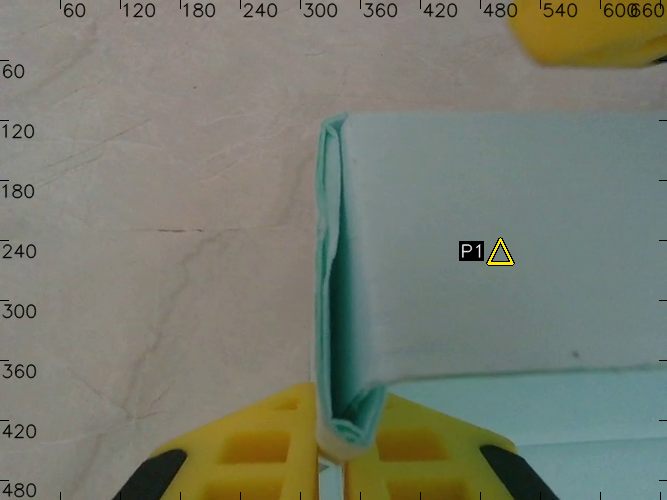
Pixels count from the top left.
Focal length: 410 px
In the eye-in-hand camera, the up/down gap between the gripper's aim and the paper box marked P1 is 52 mm up.
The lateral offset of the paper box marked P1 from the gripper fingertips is 19 mm to the right.
